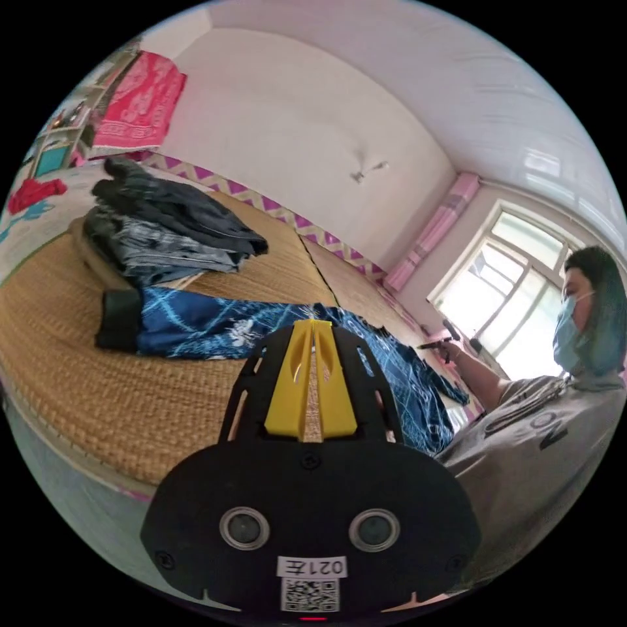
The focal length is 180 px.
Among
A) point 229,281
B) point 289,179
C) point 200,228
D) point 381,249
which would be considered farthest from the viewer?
point 381,249

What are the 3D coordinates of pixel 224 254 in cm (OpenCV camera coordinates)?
(-23.6, -16.8, 42.0)

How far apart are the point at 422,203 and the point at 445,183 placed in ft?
1.966

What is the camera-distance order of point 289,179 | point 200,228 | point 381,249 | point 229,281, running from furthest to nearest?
point 381,249 → point 289,179 → point 229,281 → point 200,228

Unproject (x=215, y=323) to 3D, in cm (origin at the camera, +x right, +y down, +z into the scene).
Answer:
(-19.2, 0.8, 31.8)

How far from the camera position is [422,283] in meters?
2.274

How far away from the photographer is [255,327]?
37.6 centimetres

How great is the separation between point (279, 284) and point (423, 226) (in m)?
2.857

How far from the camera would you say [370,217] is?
2186mm

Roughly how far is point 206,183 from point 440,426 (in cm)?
268.5

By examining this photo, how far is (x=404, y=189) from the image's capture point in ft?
6.427

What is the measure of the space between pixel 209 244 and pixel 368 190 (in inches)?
92.07

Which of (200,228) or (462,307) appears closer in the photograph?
(200,228)

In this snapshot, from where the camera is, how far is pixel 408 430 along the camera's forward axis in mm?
428

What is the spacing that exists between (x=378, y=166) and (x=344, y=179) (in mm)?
464

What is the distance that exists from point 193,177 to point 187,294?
2.119 metres

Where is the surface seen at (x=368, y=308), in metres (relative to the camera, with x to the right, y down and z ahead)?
(0.341, -0.071, 1.142)

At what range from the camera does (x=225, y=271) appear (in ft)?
1.509

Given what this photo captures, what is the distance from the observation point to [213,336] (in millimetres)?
294

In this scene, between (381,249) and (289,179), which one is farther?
(381,249)

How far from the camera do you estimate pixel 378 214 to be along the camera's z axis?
217.0 centimetres

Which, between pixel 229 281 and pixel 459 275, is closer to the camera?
pixel 229 281

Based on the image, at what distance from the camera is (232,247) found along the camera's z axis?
42.4cm
